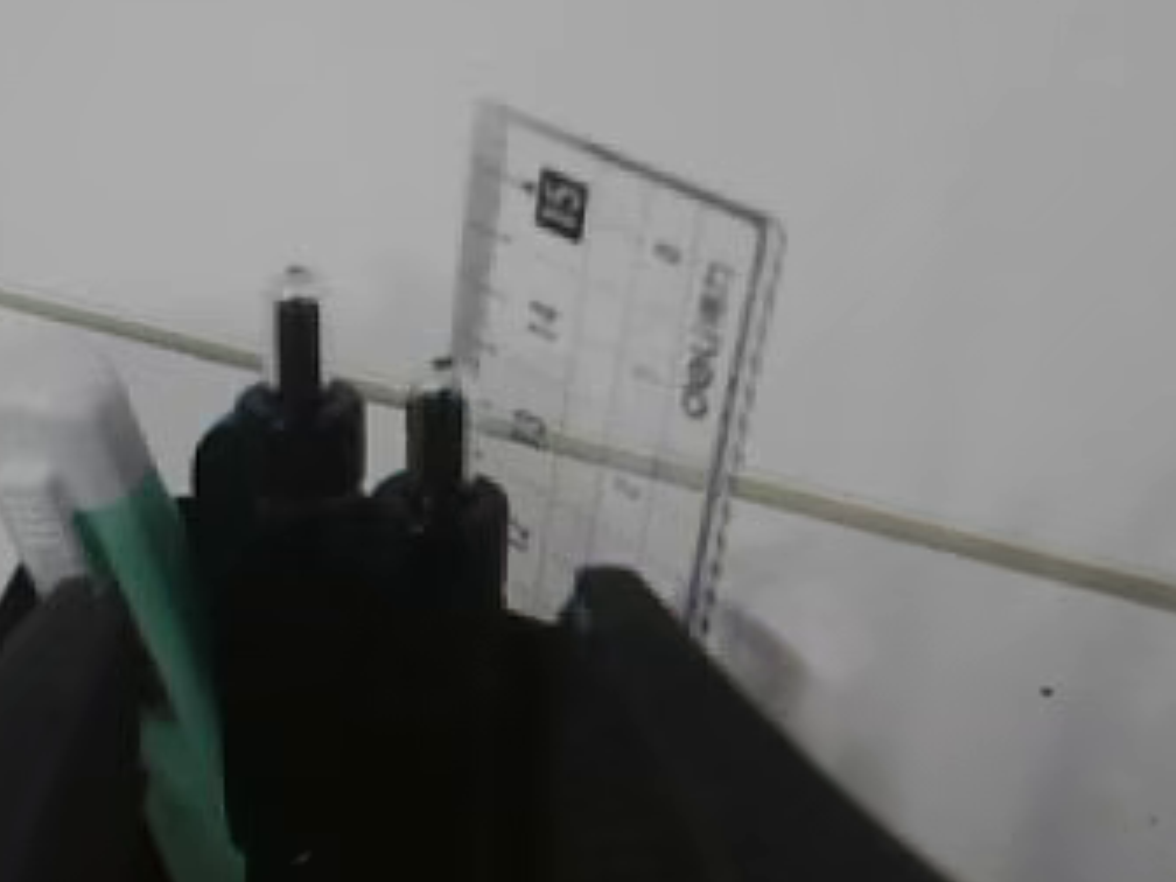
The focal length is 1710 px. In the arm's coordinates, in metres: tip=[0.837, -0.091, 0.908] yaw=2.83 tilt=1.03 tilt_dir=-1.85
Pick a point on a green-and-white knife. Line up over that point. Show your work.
Green-and-white knife: pixel (96, 519)
Spot straight below the gripper: (349, 781)
Error right in the picture ≈ -0.021 m
Error up in the picture ≈ 0.019 m
Picture right, in the arm's axes = (cos(yaw), sin(yaw)) = (cos(2.83), sin(2.83)) = (-0.952, 0.307)
Picture up, in the arm's axes = (-sin(yaw), cos(yaw)) = (-0.307, -0.952)
Move = error right * picture right + error up * picture up = -0.021 * (-0.952, 0.307) + 0.019 * (-0.307, -0.952) = (0.014, -0.025) m
Goal = tip + move = (0.837, -0.091) + (0.014, -0.025) = (0.851, -0.116) m
Distance to move = sqrt(0.014^2 + (-0.025)^2) = 0.029 m
Lined up to begin with (within 0.02 m)? 0.029 >= 0.02, so no
